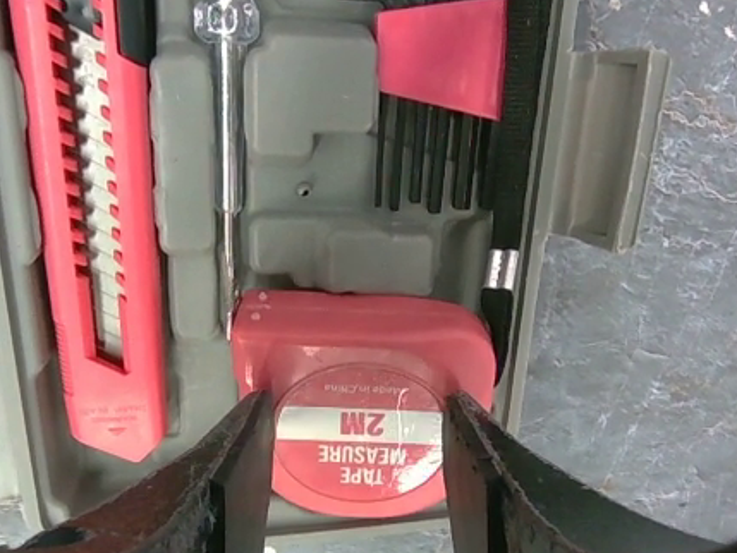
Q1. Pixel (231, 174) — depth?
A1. About 5.8 inches.

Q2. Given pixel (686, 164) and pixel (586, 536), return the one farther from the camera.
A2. Pixel (686, 164).

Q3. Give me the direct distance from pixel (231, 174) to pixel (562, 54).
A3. About 3.0 inches.

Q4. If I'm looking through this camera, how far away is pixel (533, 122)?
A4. About 5.9 inches.

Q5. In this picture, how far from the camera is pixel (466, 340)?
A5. About 5.9 inches.

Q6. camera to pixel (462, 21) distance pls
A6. About 5.8 inches.

